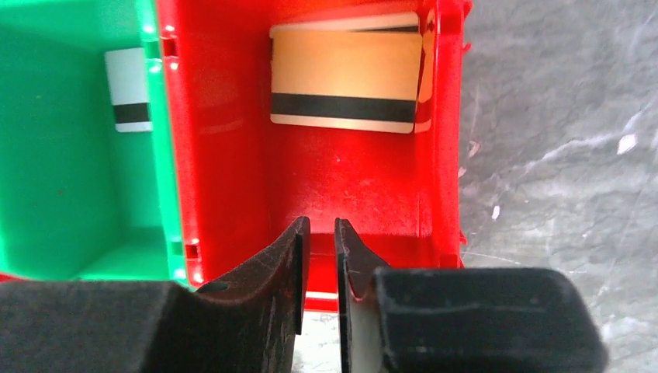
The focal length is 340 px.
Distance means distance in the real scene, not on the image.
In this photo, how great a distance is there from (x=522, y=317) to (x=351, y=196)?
184 millimetres

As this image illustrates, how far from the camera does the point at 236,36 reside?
175 millimetres

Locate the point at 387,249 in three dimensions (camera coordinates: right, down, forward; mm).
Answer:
(33, 41, 213)

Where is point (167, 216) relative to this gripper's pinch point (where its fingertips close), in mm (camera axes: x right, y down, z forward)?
(-72, -4, 6)

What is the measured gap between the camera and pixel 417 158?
0.657 feet

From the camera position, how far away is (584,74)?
0.588 ft

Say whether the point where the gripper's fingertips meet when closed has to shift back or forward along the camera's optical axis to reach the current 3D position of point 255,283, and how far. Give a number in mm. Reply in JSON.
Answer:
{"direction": "back", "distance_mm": 72}

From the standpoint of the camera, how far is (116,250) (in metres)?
0.247

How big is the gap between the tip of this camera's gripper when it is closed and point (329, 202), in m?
0.069

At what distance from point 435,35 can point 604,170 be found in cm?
14.0

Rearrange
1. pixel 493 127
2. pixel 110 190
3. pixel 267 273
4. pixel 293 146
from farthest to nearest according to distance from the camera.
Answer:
pixel 110 190, pixel 293 146, pixel 493 127, pixel 267 273

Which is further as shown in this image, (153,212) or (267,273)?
(153,212)

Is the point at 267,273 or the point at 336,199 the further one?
the point at 336,199

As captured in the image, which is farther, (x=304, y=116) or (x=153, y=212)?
(x=153, y=212)

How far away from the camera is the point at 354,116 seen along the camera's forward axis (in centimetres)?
20.0

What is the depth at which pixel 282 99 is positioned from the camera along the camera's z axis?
206 mm

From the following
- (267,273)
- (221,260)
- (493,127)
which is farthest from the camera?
(493,127)

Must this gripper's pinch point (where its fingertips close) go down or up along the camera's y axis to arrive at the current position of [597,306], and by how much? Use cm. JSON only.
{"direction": "down", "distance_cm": 5.4}

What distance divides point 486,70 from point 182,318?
0.654 ft

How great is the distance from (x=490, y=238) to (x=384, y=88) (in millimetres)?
110

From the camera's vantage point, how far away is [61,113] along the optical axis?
0.207 metres

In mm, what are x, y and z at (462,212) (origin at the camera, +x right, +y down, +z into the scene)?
(77, 17, 205)

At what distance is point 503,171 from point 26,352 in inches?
8.26

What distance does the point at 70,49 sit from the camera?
0.208 m

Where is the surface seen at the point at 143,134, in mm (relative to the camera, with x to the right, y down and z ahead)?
(-136, -36, 237)

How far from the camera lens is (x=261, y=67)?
0.203 meters

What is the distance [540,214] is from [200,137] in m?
0.191
